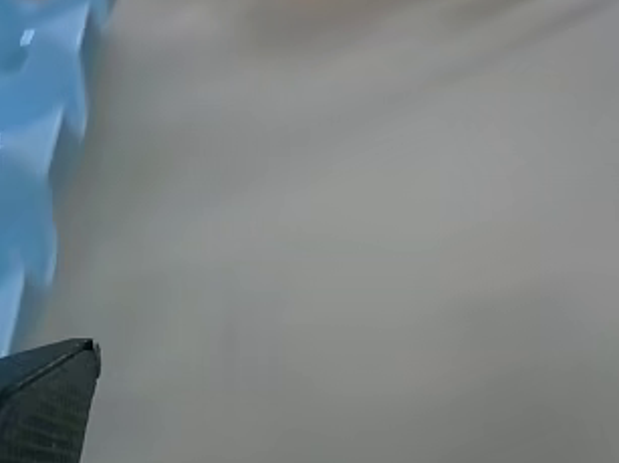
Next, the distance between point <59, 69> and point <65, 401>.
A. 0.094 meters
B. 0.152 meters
B. 0.152 meters
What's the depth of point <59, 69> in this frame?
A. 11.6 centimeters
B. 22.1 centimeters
B. 22.1 centimeters
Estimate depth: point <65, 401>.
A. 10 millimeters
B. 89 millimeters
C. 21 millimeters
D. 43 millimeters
B. 89 millimeters
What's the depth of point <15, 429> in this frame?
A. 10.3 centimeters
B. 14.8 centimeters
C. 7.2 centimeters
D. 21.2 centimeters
C. 7.2 centimeters
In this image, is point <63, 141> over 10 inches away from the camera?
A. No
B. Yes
A. No
